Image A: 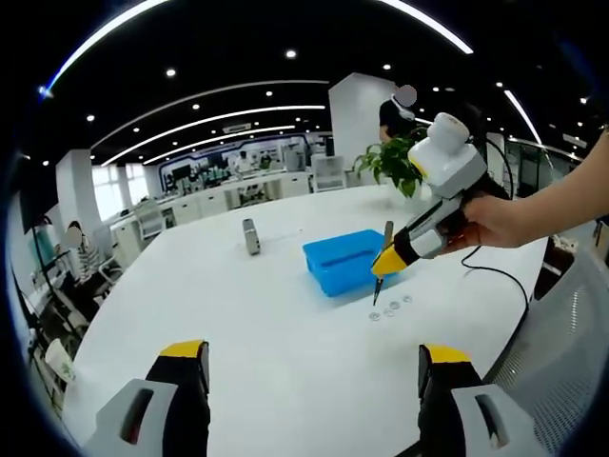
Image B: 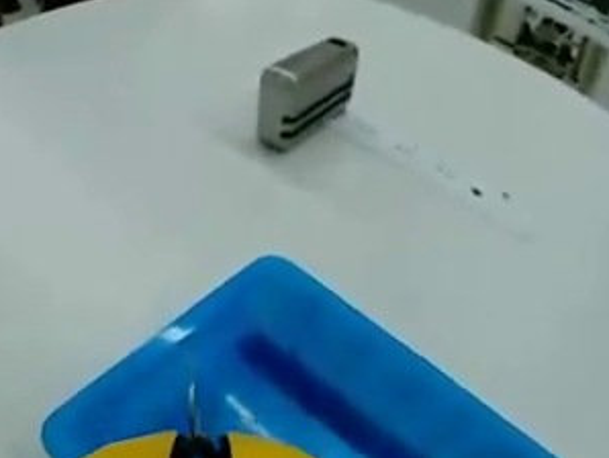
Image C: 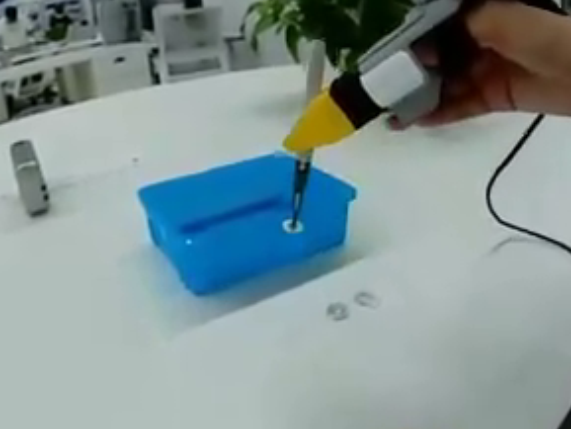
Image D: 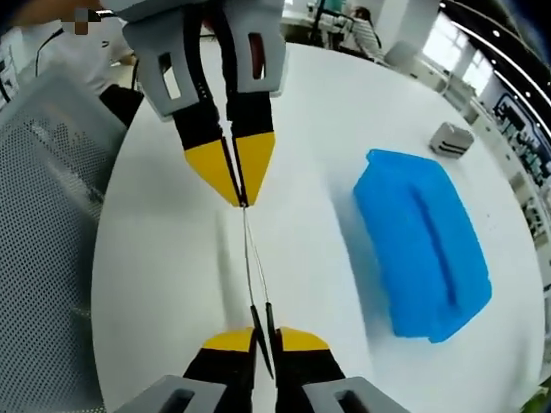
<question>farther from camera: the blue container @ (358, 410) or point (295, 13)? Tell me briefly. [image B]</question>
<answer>Point (295, 13) is more distant.</answer>
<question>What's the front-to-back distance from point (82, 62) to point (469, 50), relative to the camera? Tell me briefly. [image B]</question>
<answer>10.6 in farther.</answer>
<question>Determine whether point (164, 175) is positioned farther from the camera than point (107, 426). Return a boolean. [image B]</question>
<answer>true</answer>
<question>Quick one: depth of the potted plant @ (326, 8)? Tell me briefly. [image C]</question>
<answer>It's 26.8 in away.</answer>
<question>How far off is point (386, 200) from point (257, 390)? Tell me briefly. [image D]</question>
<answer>It's about 6.8 in.</answer>
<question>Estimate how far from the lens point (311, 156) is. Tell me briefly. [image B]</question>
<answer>Somewhere near 13.4 in.</answer>
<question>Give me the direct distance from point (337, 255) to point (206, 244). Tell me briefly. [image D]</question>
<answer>Looks like 4.2 in.</answer>
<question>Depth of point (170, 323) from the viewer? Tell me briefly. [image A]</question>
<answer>Around 11.0 in.</answer>
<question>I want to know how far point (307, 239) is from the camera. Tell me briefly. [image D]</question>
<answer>Looks like 6.8 in.</answer>
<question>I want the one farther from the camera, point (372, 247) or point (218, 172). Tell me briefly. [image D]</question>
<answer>That's point (372, 247).</answer>
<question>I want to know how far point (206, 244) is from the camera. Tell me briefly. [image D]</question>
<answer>About 6.2 in.</answer>
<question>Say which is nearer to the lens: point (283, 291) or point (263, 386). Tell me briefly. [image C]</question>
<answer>That's point (263, 386).</answer>
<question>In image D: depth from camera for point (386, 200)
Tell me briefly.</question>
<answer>Looks like 6.1 in.</answer>
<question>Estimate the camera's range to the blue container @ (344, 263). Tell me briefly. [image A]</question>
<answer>It's about 16.4 in away.</answer>
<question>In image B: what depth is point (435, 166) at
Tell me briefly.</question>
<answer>Its depth is about 14.5 in.</answer>
